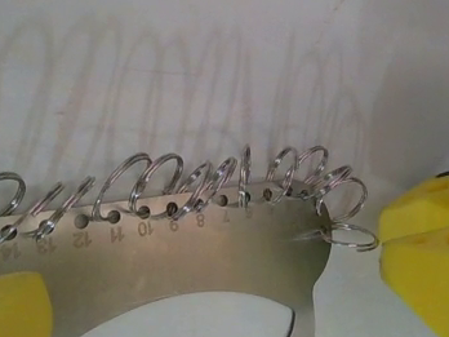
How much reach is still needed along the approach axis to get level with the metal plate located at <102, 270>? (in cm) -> 4.8
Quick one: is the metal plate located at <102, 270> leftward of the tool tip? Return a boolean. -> True
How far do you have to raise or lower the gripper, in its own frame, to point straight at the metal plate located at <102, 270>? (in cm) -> down: 3.9
